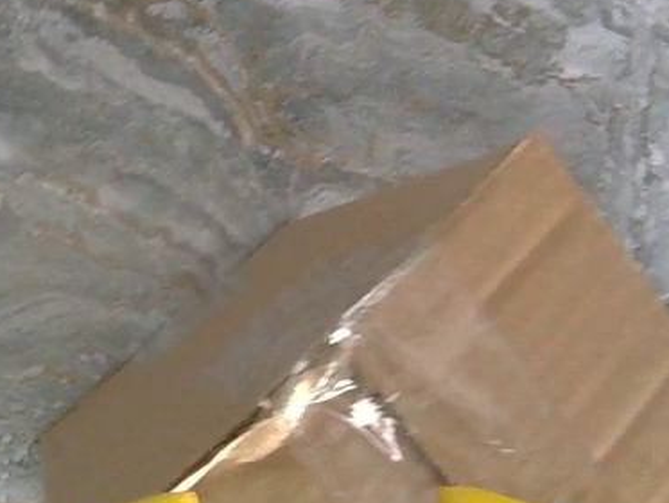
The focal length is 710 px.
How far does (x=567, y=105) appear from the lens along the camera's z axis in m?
0.386

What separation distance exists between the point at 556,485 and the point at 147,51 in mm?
230

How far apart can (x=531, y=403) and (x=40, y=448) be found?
7.43 inches

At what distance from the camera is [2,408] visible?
0.830 feet

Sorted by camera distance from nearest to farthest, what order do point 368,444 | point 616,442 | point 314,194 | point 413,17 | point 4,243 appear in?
1. point 368,444
2. point 616,442
3. point 4,243
4. point 314,194
5. point 413,17

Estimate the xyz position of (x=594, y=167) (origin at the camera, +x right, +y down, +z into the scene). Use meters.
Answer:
(0.141, -0.045, 0.390)

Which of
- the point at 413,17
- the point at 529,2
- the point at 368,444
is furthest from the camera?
the point at 529,2

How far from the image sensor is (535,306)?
0.151 meters

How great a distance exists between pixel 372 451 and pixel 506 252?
5.0 centimetres

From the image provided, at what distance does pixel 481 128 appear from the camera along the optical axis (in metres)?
0.360

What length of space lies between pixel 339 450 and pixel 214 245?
177 mm

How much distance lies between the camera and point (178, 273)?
0.286 metres

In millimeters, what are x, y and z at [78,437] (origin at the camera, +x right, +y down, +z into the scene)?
(-82, 59, 221)

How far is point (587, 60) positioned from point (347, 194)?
172 mm

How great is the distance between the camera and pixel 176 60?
0.295m

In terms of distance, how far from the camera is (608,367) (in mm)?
158

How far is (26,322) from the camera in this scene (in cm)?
26.0

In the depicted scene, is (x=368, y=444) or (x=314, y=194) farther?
(x=314, y=194)

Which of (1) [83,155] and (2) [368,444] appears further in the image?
(1) [83,155]

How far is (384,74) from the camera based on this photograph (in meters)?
0.338

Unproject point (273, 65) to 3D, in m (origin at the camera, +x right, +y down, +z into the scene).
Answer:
(-0.027, -0.083, 0.314)

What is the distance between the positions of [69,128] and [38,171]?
2.1 cm

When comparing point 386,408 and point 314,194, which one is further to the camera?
point 314,194
